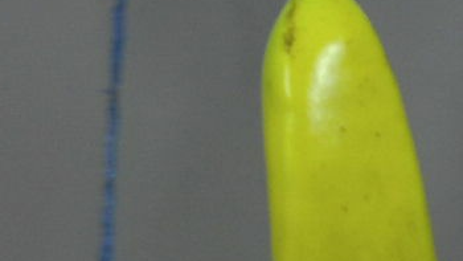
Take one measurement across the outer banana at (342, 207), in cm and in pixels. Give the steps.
Real size ≈ 3.4 cm
Edge pixels: (270, 214), (425, 200)
Apparent size = sqrt((425 - 270)^2 + (214 - 200)^2) = 156 px
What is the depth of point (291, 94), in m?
0.135
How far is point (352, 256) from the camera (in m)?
0.124
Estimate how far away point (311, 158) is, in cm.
12.9
